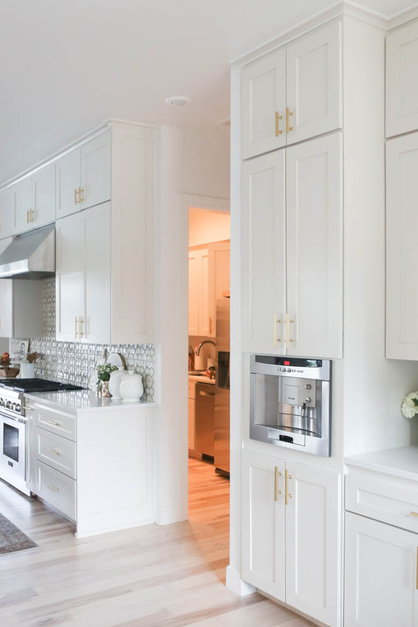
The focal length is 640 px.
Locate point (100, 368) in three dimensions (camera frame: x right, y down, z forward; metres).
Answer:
(-0.82, 0.41, 4.83)

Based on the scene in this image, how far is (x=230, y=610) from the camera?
309 centimetres

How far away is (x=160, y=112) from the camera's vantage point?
414 cm

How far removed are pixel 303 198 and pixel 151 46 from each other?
108cm

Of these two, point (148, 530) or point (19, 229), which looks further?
point (19, 229)

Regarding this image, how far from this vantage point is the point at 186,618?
3.00 m

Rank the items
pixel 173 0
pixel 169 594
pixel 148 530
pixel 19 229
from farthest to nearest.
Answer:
pixel 19 229
pixel 148 530
pixel 169 594
pixel 173 0

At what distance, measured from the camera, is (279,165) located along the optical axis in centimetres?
303

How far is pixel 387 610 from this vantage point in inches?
97.9

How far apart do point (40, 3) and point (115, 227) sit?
70.3 inches

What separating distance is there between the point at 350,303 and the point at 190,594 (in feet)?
5.70

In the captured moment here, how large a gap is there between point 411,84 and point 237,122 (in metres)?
0.90

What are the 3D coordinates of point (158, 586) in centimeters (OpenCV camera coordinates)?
(-27, 146, 336)

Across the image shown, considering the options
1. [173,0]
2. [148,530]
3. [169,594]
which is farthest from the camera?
[148,530]

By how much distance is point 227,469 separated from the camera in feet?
18.6

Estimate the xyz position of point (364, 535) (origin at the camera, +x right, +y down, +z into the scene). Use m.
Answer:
(0.64, 0.91, 2.59)

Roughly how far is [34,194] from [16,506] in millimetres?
2574

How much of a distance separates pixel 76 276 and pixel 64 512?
1714 mm

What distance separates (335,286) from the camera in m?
2.74

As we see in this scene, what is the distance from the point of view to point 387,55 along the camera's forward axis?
9.47 feet

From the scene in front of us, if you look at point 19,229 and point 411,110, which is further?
point 19,229

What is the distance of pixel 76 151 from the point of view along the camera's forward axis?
481cm
